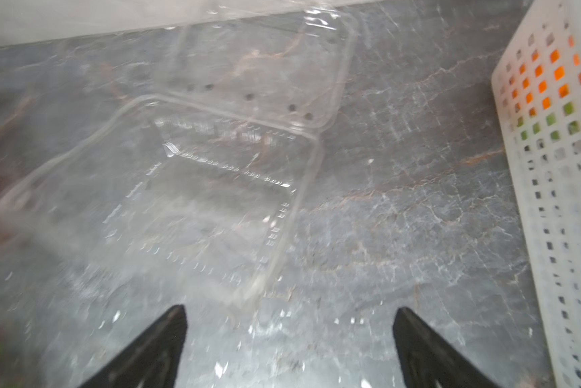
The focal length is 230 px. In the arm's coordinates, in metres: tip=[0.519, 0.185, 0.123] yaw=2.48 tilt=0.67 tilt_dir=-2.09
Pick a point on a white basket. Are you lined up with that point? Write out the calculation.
White basket: pixel (559, 85)
Spot straight below the gripper: (307, 274)
Offset right in the image ≈ 0.164 m
Offset up in the image ≈ 0.120 m
Image right, in the arm's axes = (cos(yaw), sin(yaw)) = (cos(2.48), sin(2.48)) = (-0.789, 0.614)
Image up, in the arm's axes = (-sin(yaw), cos(yaw)) = (-0.614, -0.789)
Move = offset right × image right + offset up × image up = 0.164 × (-0.789, 0.614) + 0.120 × (-0.614, -0.789) = (-0.203, 0.006) m
Target = tip + move = (0.519, 0.185) + (-0.203, 0.006) = (0.316, 0.191) m
Distance to move = √((-0.203)² + 0.006²) = 0.203 m
Lined up (within 0.02 m)? 0.203 ≥ 0.02, so no
